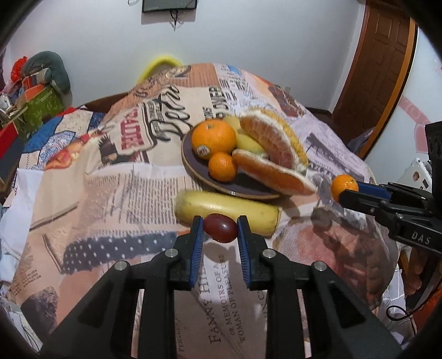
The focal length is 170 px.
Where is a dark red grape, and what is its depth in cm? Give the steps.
Position in the image: (220, 228)
Edge pixels: (216, 241), (223, 214)
Size in pixels = sqrt((223 - 216)^2 + (241 - 214)^2) = 28 px
True size ≈ 2.0 cm
Distance from the camera = focal length * true size / size in pixels = 170 * 2.0 / 28 = 12.1 cm
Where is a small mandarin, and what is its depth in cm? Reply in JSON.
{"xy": [222, 166], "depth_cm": 20.0}
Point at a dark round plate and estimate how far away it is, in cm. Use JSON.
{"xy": [193, 166], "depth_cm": 21.6}
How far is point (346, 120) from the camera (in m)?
1.674
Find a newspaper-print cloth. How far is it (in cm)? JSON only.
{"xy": [124, 193], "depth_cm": 17.9}
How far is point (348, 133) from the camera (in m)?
1.679
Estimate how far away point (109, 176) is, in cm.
19.2
